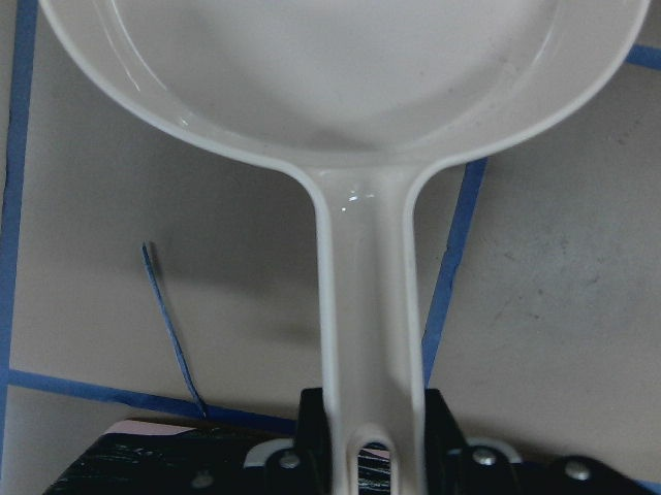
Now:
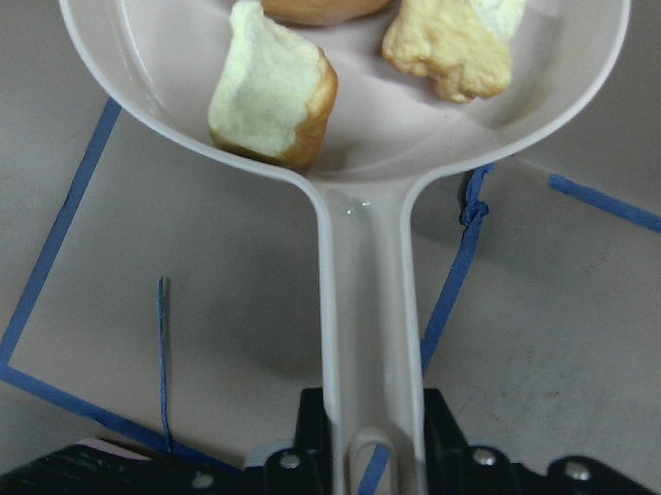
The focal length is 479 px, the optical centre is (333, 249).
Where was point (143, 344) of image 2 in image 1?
[145, 318]
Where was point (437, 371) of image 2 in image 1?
[466, 282]
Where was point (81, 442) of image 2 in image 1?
[112, 430]
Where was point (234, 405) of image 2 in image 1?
[260, 358]
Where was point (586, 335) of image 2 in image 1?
[623, 211]
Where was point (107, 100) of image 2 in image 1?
[13, 43]
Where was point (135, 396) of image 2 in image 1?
[154, 370]
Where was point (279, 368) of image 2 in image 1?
[297, 312]
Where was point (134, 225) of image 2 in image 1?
[95, 191]
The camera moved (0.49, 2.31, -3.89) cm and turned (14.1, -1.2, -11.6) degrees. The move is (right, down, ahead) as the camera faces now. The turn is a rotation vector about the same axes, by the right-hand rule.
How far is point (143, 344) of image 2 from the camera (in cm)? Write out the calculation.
In image 1: (145, 318)
Lens distortion: small
Without the rotation = (145, 318) rotated by (-14.1, 1.2, 11.6) degrees = (123, 402)
Parallax in y = 402 - 344 = 58 px
Pixels from centre = 402 - 249 = 153 px
Depth = (focal length * move down - pixels from centre * move ahead) / parallax = (479 * 2.31 - 153 * (-3.89)) / 58 = (1106.49 - (-595.17)) / 58 = 1701.66 / 58 = 29.3 cm
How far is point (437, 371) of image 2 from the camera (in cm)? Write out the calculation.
In image 1: (466, 282)
Lens distortion: small
Without the rotation = (466, 282) rotated by (-14.1, 1.2, 11.6) degrees = (462, 434)
Parallax in y = 434 - 371 = 63 px
Pixels from centre = 434 - 249 = 185 px
Depth = (focal length * move down - pixels from centre * move ahead) / parallax = (479 * 2.31 - 185 * (-3.89)) / 63 = (1106.49 - (-719.65)) / 63 = 1826.14 / 63 = 29.0 cm
